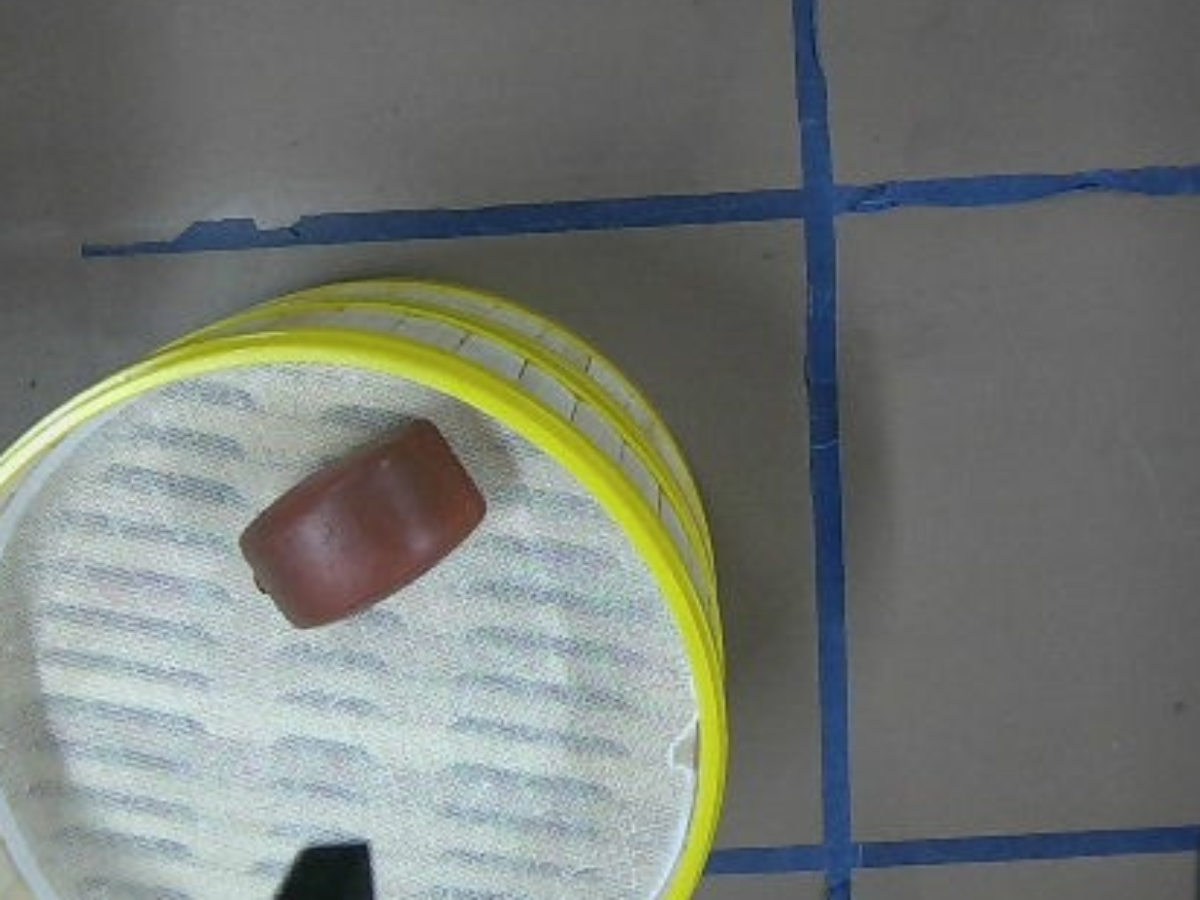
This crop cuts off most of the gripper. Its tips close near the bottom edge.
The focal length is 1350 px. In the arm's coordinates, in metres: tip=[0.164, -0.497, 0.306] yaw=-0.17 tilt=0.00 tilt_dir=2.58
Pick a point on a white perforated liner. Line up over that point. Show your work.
White perforated liner: at (490, 726)
Where the gripper would land: (716, 446)
Error right in the picture ≈ -0.070 m
Error up in the picture ≈ -0.068 m
Picture right, in the arm's axes = (cos(yaw), sin(yaw)) = (cos(-0.17), sin(-0.17)) = (0.986, -0.169)
Picture up, in the arm's axes = (-sin(yaw), cos(yaw)) = (0.169, 0.986)
Move = error right × picture right + error up × picture up = -0.070 × (0.986, -0.169) + (-0.068) × (0.169, 0.986) = (-0.081, -0.055) m
New position = tip + move = (0.164, -0.497) + (-0.081, -0.055) = (0.083, -0.552) m
Length of the move = √((-0.081)² + (-0.055)²) = 0.098 m
Lined up to begin with (within 0.02 m)? 0.098 ≥ 0.02, so no
